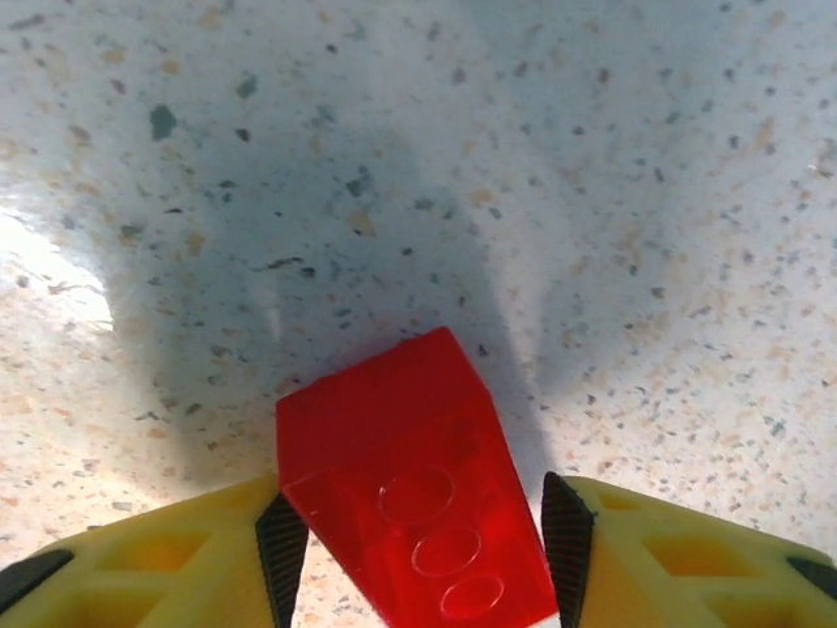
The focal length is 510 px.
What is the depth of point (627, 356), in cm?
10.7
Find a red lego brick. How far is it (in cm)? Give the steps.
Location: (396, 470)
Edge pixels: (318, 535), (513, 467)
Span in pixels = sqrt((513 - 318)^2 + (535 - 467)^2) = 207 px
Actual span ≈ 3.2 cm
Distance = focal length * actual span / span in pixels = 510 * 3.2 / 207 = 7.9 cm
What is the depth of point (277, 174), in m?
0.072
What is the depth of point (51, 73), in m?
0.060
